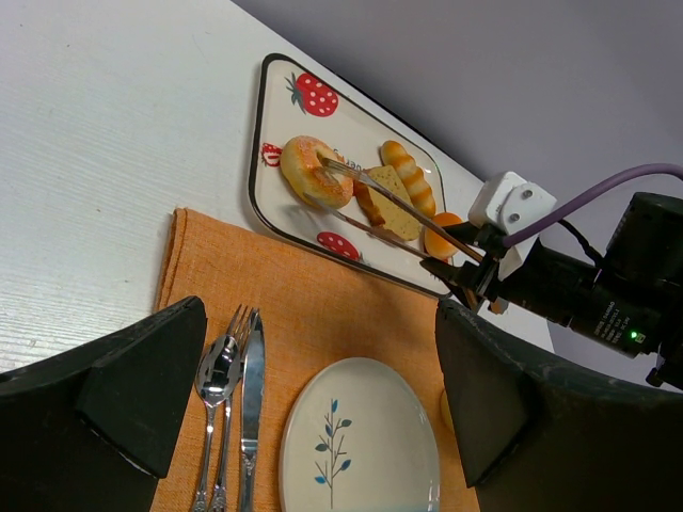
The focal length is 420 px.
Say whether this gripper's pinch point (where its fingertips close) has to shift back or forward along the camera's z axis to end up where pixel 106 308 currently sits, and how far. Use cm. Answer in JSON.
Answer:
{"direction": "forward", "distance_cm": 15.5}

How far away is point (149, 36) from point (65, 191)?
20.1cm

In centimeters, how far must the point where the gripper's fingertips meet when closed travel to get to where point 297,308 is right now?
26.8

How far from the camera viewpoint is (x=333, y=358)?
1.400ft

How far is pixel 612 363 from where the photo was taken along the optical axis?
796 mm

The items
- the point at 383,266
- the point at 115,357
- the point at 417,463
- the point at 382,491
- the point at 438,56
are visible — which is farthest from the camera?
the point at 438,56

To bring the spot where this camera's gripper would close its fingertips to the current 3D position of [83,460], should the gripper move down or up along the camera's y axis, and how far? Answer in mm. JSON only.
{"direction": "down", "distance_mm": 21}

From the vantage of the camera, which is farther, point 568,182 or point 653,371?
point 568,182

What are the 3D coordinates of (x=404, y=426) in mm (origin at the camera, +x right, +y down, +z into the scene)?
(78, 180, 452)

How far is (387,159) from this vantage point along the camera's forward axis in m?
0.61

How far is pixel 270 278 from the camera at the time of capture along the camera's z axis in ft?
1.31

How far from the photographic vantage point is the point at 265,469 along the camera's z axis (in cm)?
33.9

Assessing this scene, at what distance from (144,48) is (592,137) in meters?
0.74

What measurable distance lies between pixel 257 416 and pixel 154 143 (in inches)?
10.17

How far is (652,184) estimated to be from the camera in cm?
82.1

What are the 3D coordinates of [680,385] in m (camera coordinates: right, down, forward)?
(0.239, 0.087, 0.286)

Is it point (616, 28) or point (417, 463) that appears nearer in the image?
point (417, 463)

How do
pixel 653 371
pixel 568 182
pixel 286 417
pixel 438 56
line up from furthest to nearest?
pixel 568 182 → pixel 438 56 → pixel 286 417 → pixel 653 371

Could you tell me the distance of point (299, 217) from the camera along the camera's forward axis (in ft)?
1.54

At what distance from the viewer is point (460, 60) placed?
2.087 feet

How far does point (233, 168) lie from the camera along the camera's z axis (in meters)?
0.43

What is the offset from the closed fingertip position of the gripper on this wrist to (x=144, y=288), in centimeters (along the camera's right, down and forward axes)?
(-14.3, 0.6, 17.8)

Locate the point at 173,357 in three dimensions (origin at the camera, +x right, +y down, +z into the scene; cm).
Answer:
(-4.6, 2.8, 12.0)

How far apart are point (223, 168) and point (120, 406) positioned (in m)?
0.36

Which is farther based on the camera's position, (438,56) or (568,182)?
(568,182)

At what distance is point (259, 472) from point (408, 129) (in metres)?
0.59

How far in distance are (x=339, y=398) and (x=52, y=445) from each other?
35.8 cm
